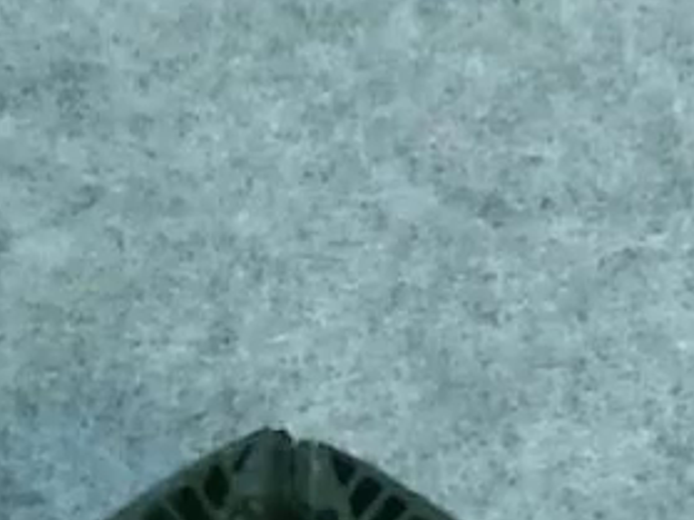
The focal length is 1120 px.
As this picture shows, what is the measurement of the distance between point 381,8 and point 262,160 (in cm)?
3.2

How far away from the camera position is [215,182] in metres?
0.17

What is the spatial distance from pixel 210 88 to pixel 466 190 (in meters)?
0.04

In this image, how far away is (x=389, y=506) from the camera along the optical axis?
111mm

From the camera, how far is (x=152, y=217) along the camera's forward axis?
164 millimetres

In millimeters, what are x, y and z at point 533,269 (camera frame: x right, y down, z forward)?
(27, 1, 164)

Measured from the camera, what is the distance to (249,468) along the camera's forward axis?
0.380 ft

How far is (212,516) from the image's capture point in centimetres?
11.0

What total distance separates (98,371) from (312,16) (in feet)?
0.21

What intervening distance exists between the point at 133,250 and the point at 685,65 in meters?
0.09

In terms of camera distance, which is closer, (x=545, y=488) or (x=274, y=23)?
(x=545, y=488)

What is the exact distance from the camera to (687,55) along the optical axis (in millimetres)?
176

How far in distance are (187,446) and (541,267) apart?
57mm

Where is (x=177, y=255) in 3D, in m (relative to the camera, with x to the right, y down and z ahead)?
(-0.024, -0.001, 0.162)

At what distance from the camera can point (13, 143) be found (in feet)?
0.55

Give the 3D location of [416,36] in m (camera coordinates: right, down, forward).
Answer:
(0.011, -0.035, 0.175)

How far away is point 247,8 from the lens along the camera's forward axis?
17.5cm

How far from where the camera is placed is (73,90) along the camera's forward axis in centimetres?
17.0

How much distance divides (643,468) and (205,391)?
62 millimetres
